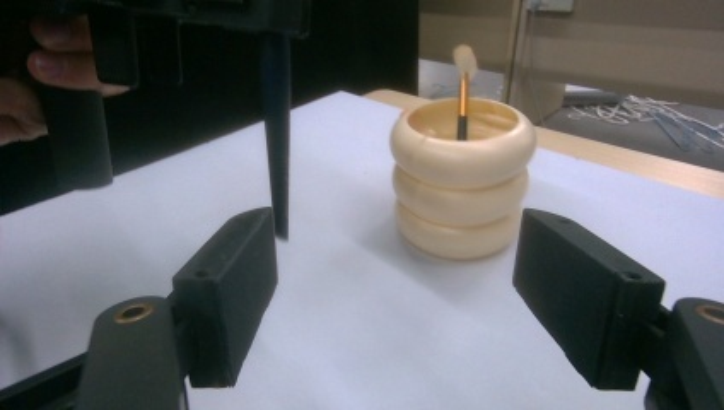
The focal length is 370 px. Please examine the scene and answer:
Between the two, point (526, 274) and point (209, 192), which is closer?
point (526, 274)

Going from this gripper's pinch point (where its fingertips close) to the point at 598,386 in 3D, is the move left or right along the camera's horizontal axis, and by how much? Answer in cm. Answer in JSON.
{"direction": "right", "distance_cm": 3.7}

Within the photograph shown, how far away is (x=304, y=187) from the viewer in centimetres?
39.4

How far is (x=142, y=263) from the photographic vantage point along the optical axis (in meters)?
0.316

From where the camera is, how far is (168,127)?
53.1 cm

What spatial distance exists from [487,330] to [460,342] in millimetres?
21

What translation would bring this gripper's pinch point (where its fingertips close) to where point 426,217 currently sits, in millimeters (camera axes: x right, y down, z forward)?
(38, 3, 160)

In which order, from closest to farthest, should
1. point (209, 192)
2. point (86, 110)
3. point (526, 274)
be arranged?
point (526, 274)
point (86, 110)
point (209, 192)

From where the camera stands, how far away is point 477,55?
1.670 metres

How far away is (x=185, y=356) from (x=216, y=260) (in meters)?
0.017

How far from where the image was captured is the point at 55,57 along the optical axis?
0.159 metres

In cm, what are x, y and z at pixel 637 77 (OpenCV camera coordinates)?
(98.0, -45.2, 130.5)

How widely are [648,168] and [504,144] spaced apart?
27.9 centimetres

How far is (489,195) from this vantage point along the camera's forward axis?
249mm

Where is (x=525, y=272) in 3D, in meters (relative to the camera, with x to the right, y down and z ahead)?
(0.042, 0.017, 0.095)

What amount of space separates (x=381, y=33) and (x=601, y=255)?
3.795 feet

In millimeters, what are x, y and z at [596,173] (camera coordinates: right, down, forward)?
(235, -32, 368)

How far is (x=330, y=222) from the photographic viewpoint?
1.120 feet

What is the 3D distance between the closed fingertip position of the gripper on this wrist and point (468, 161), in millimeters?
137

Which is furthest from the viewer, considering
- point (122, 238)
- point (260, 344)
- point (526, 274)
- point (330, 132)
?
point (330, 132)

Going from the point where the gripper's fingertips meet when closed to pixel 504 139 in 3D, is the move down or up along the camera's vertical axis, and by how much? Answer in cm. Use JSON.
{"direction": "up", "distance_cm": 4.8}

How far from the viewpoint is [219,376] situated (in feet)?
0.228

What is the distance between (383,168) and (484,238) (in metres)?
0.171

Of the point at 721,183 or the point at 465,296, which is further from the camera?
the point at 721,183

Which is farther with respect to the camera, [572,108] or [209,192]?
[572,108]

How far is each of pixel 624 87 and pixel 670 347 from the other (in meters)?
1.642

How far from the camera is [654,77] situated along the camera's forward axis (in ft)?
4.180
